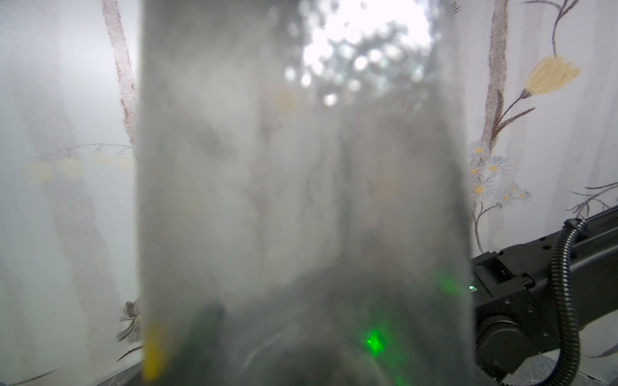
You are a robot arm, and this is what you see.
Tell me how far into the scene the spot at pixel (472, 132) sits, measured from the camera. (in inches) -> 23.2in
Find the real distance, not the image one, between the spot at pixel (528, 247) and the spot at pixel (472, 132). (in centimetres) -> 45.8cm
